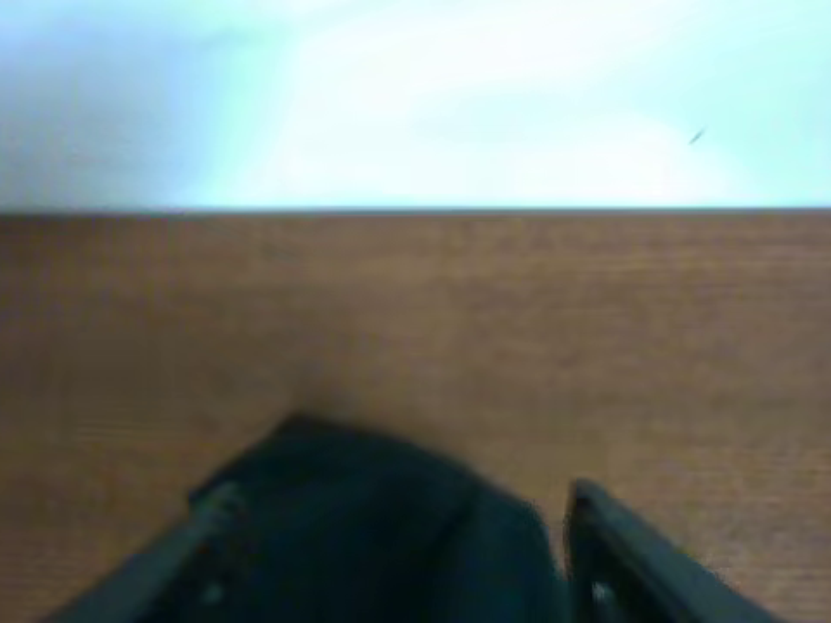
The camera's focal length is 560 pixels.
How far is the dark garment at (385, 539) from where the fingertips are? Use centimetres. roughly 5.5 cm
